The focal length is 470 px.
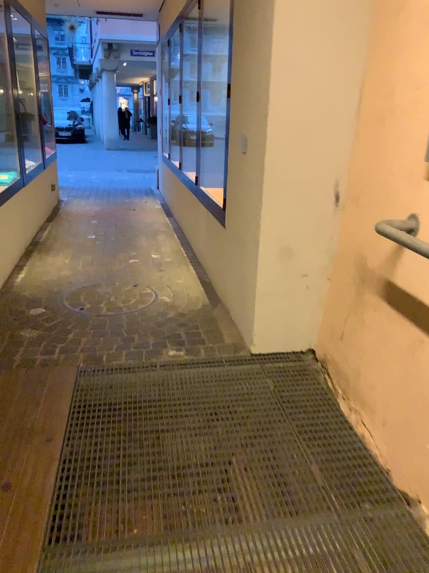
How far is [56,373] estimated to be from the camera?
2.34 m

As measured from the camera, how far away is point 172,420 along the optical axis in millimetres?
2023

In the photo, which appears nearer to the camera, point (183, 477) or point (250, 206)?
point (183, 477)

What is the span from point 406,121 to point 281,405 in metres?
1.30

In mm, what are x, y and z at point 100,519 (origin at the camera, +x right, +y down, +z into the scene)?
(-368, 778, 1541)

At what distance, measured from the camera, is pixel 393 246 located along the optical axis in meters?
1.92

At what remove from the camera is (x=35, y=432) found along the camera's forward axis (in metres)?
1.91

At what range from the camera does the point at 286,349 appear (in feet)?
8.63

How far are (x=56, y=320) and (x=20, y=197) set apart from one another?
1.69 meters

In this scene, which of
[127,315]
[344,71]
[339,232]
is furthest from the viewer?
[127,315]

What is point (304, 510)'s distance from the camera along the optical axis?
159 cm

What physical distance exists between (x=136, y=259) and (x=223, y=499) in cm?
276

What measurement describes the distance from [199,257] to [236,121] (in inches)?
68.8

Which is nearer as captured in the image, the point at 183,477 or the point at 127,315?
the point at 183,477

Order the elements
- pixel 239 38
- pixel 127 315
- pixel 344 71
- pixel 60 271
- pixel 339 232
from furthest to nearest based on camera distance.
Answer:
pixel 60 271 → pixel 127 315 → pixel 239 38 → pixel 339 232 → pixel 344 71

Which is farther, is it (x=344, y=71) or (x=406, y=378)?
(x=344, y=71)

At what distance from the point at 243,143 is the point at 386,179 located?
847 mm

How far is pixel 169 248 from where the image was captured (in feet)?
14.8

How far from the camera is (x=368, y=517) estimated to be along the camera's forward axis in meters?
1.57

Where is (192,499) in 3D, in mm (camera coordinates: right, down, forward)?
(-74, 750, 1622)

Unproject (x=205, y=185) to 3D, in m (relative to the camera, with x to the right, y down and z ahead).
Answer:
(-0.07, -0.87, 4.39)

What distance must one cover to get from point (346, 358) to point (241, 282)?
728 millimetres

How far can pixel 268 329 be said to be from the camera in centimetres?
256
